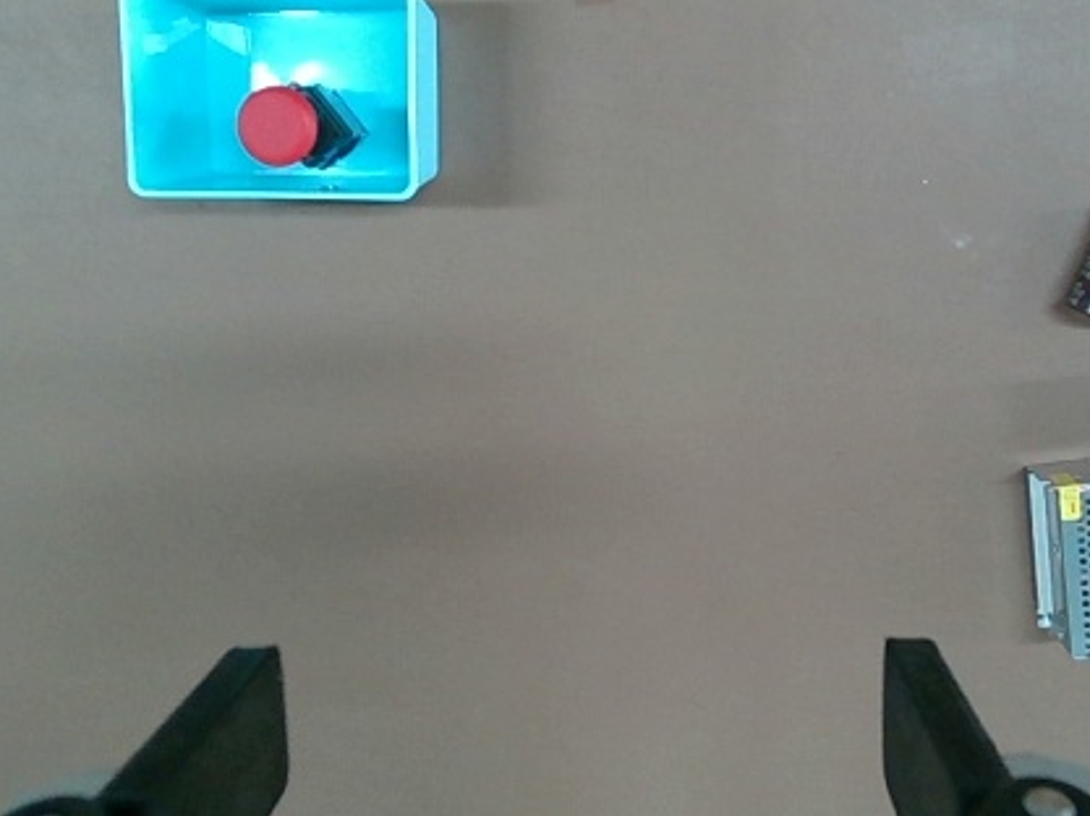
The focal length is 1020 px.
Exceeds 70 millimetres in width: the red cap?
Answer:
nope
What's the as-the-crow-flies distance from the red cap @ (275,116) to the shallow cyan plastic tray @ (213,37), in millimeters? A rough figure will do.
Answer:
Around 106 millimetres.
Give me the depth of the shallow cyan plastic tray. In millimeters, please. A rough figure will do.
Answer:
Estimated at 545 millimetres.
